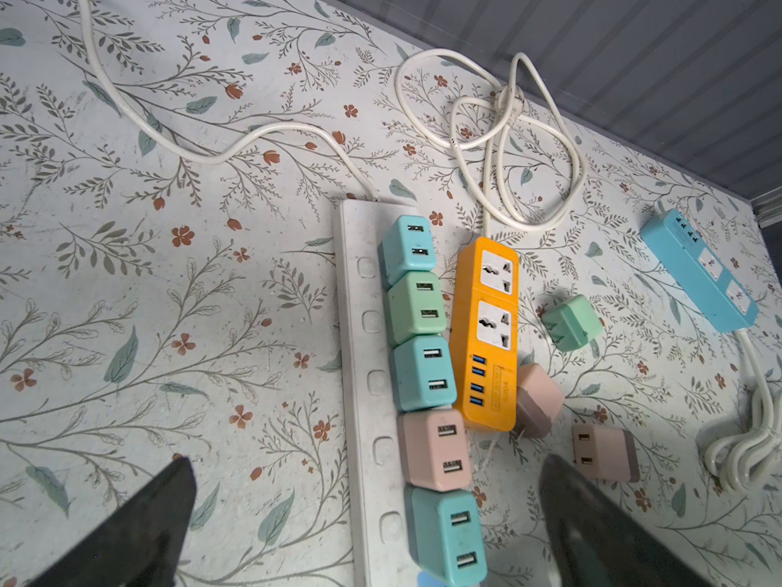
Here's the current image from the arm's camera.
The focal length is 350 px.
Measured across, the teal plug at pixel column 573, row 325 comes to 5.0 cm.
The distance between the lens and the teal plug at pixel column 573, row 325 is 33.7 cm.
